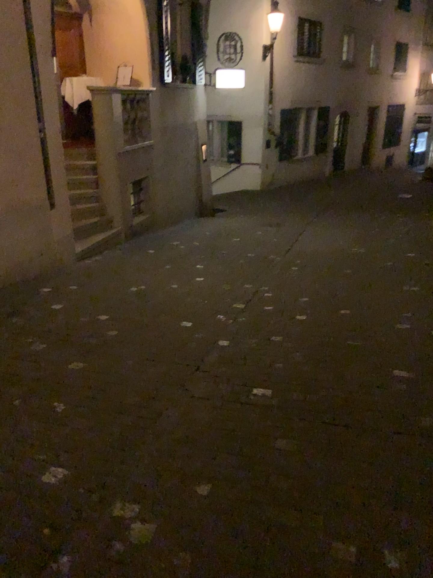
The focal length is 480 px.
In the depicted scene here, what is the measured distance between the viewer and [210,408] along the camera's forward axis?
2.81m

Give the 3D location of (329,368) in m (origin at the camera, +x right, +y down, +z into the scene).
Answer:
(0.80, 0.60, 3.38)

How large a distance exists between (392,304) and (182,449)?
3.08 metres

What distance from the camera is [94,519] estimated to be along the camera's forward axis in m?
1.90

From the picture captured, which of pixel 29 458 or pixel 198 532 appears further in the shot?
pixel 29 458

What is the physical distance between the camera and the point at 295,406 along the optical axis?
9.31 ft

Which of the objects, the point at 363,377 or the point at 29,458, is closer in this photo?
the point at 29,458

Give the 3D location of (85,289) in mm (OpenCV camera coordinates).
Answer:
(-1339, 65, 4957)

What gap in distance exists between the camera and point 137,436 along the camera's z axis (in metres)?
2.50

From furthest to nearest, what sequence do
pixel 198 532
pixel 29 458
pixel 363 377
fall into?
pixel 363 377, pixel 29 458, pixel 198 532

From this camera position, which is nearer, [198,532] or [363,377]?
[198,532]

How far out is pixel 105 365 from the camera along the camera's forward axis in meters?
3.29

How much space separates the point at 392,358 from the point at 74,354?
231cm

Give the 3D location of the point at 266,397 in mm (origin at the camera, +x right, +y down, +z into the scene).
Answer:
(310, 702, 2949)

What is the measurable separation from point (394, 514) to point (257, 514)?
555 mm

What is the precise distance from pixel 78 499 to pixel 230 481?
650 millimetres

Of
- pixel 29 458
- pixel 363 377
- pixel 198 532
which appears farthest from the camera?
pixel 363 377

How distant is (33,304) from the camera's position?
4.41m

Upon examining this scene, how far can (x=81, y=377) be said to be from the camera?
310 cm

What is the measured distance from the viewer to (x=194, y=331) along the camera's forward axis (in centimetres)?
403

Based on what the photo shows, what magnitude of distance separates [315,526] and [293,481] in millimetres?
289

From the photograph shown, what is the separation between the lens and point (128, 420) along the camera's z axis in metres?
2.64

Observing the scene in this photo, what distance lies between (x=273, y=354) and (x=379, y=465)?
4.65 feet
